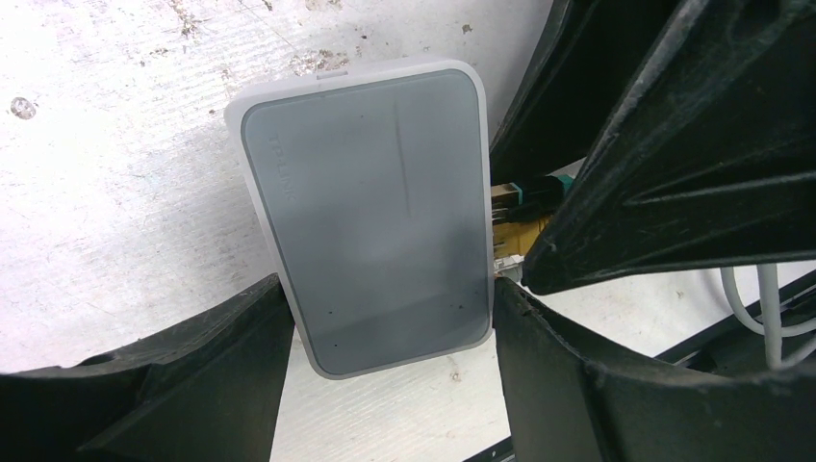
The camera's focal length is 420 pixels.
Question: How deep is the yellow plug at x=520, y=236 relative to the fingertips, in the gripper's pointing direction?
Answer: 0.010 metres

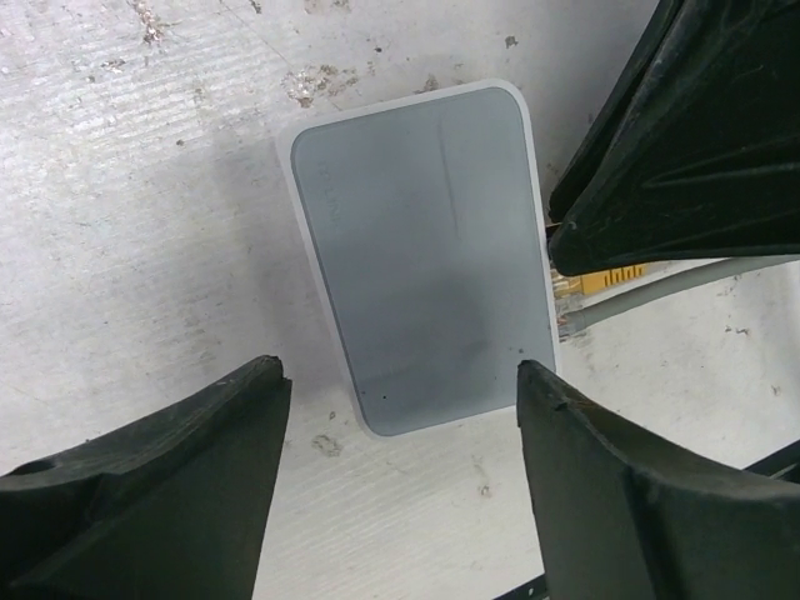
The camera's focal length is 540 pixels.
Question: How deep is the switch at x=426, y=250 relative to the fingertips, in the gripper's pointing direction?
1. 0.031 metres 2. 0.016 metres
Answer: 1

